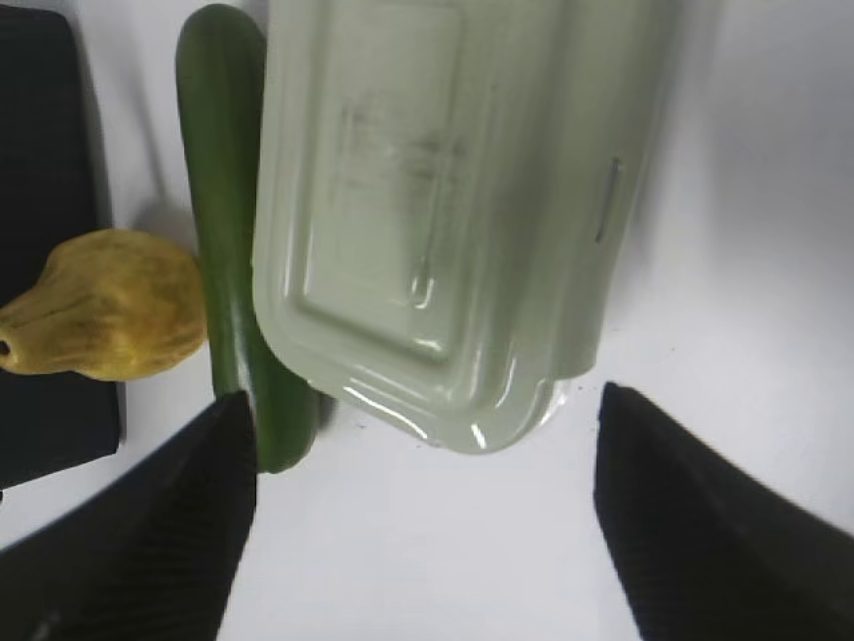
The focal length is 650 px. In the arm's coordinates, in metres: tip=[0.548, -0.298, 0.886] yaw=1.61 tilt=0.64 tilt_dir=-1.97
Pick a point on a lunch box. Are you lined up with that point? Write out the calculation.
Lunch box: pixel (441, 202)
Going straight down, the gripper lands at: (513, 381)
Error right in the image ~ -0.018 m
Error up in the image ~ 0.042 m
Image right, in the arm's axes = (cos(yaw), sin(yaw)) = (cos(1.61), sin(1.61)) = (-0.039, 0.999)
Image up, in the arm's axes = (-sin(yaw), cos(yaw)) = (-0.999, -0.039)
Move = error right * image right + error up * image up = -0.018 * (-0.039, 0.999) + 0.042 * (-0.999, -0.039) = (-0.041, -0.020) m
New position = tip + move = (0.548, -0.298) + (-0.041, -0.020) = (0.507, -0.318) m
Distance to move = sqrt((-0.041)**2 + (-0.020)**2) = 0.046 m
Lined up (within 0.02 m)? 0.046 >= 0.02, so no
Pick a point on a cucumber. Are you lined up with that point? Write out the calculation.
Cucumber: pixel (227, 212)
Going straight down, the gripper lands at: (513, 381)
Error right in the image ~ -0.123 m
Error up in the image ~ 0.036 m
Image right, in the arm's axes = (cos(yaw), sin(yaw)) = (cos(1.61), sin(1.61)) = (-0.039, 0.999)
Image up, in the arm's axes = (-sin(yaw), cos(yaw)) = (-0.999, -0.039)
Move = error right * image right + error up * image up = -0.123 * (-0.039, 0.999) + 0.036 * (-0.999, -0.039) = (-0.031, -0.124) m
New position = tip + move = (0.548, -0.298) + (-0.031, -0.124) = (0.517, -0.422) m
Distance to move = sqrt((-0.031)**2 + (-0.124)**2) = 0.128 m
Lined up (within 0.02 m)? 0.128 >= 0.02, so no
